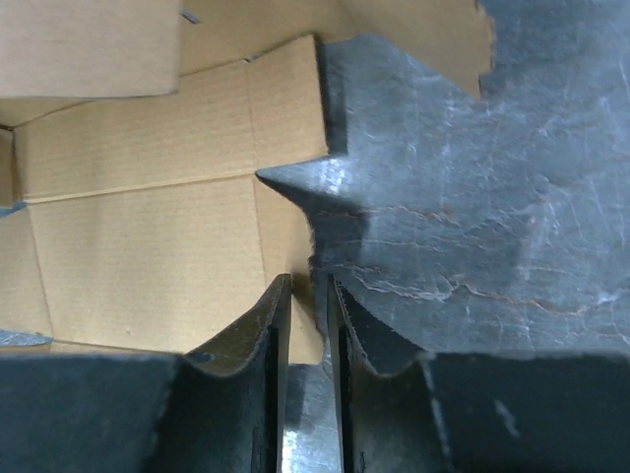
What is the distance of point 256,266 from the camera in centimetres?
17.9

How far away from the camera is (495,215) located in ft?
0.445

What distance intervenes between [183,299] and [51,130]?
13.1 cm

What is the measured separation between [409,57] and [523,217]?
70 mm

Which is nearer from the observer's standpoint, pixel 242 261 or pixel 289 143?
pixel 289 143

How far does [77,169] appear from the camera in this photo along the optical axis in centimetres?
22.0

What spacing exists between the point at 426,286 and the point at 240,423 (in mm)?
110

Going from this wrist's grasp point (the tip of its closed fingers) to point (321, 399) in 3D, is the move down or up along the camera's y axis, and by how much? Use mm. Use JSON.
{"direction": "down", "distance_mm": 57}

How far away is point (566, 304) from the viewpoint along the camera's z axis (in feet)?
0.430

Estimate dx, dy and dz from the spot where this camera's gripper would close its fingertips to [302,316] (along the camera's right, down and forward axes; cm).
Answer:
(-0.2, 1.7, 2.3)

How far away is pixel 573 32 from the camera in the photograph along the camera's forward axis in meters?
0.119

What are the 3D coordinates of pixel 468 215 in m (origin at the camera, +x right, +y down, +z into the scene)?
(0.056, -0.008, 0.139)

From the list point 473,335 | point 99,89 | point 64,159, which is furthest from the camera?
point 64,159

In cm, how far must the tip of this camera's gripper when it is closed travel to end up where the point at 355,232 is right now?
2.9

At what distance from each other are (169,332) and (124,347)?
3.9 cm

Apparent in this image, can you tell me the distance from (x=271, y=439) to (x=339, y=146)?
0.364 feet

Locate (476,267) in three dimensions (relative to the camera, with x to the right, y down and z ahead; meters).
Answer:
(0.060, 0.011, 0.141)

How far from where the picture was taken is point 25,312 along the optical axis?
0.258 metres

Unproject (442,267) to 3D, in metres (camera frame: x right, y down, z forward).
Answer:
(0.049, 0.012, 0.146)

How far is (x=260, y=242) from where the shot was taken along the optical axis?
6.94 inches

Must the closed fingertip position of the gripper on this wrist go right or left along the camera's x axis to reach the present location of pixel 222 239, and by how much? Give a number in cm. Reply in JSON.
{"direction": "left", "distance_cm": 4.1}

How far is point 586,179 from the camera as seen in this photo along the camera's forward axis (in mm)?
123

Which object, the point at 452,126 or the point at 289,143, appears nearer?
the point at 452,126

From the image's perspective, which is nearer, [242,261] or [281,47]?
[281,47]

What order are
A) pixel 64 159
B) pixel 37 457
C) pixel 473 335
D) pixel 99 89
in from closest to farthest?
pixel 37 457 → pixel 99 89 → pixel 473 335 → pixel 64 159

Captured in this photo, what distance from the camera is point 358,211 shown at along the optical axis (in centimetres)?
15.6
